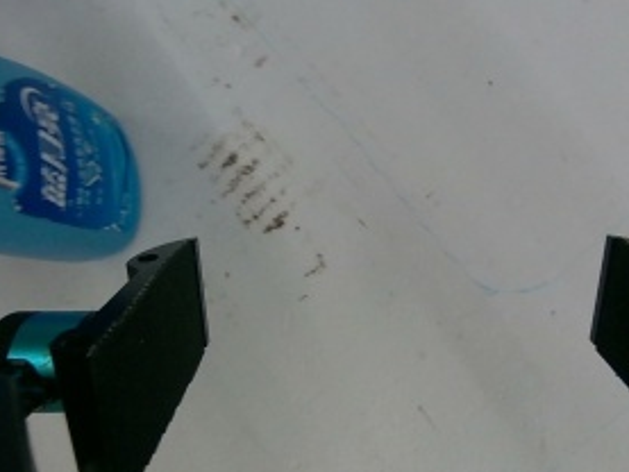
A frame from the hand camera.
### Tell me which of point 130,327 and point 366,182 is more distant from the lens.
point 366,182

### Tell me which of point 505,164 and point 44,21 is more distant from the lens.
point 44,21

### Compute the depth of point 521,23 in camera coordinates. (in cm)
26.8

